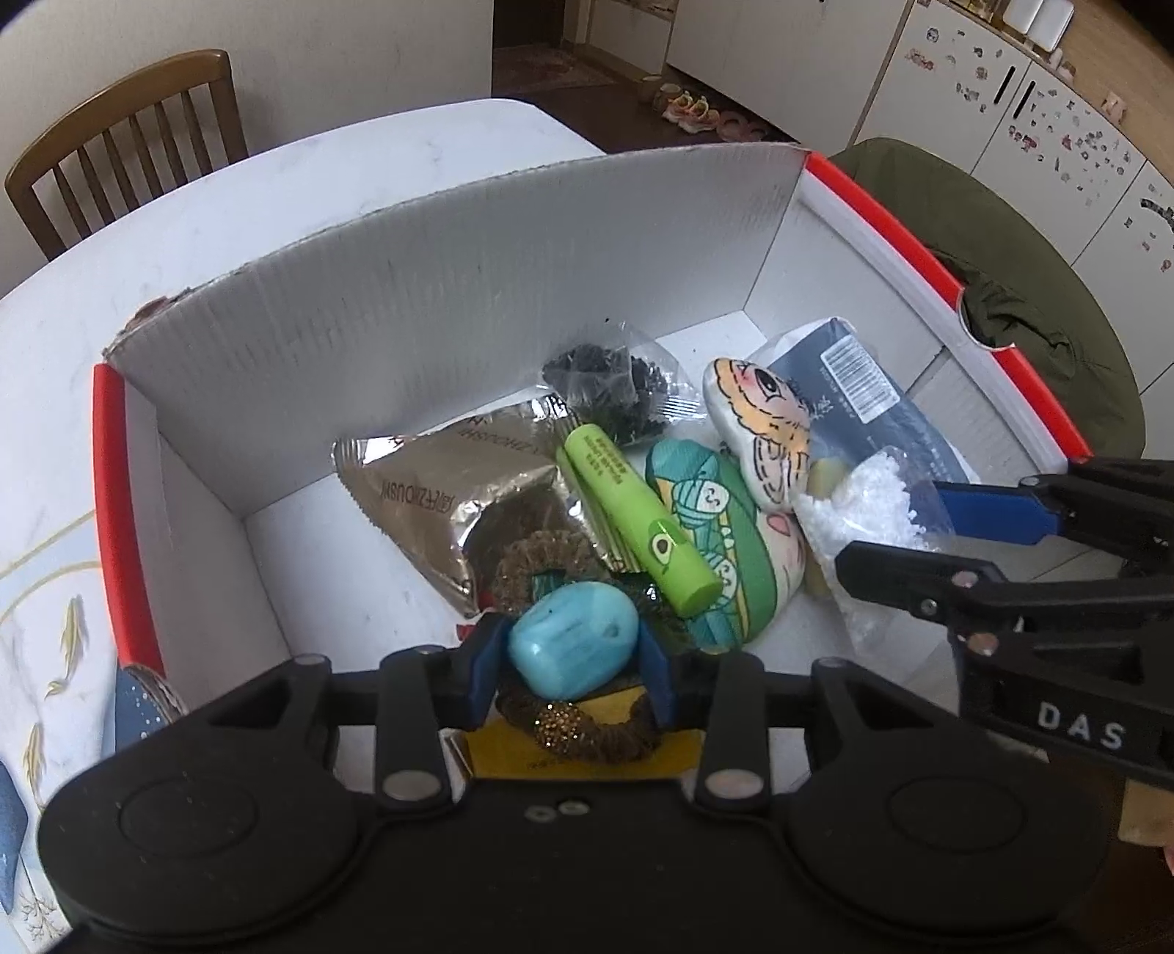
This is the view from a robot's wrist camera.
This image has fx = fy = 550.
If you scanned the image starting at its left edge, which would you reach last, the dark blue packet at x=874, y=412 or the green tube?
the dark blue packet

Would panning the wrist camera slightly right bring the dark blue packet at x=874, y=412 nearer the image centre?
yes

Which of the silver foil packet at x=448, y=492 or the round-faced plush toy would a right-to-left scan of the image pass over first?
the round-faced plush toy

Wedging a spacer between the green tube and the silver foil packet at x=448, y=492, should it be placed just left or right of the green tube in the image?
left

